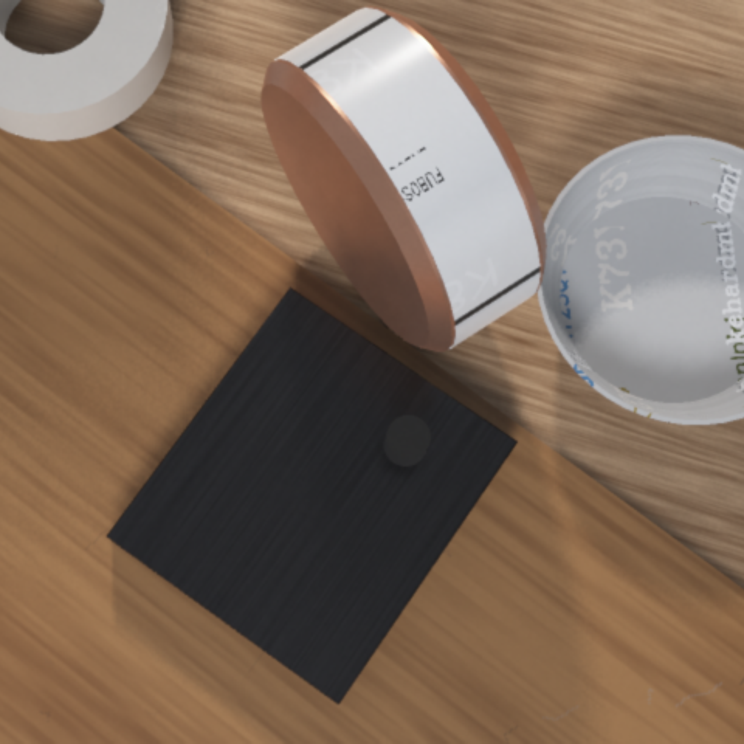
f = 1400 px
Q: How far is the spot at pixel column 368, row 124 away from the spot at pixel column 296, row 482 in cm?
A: 10
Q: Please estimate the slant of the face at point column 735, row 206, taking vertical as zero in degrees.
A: 27
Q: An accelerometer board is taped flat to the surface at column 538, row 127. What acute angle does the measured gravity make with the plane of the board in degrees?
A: 90
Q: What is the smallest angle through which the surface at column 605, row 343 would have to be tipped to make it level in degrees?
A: 0
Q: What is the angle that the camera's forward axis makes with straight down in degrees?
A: 14
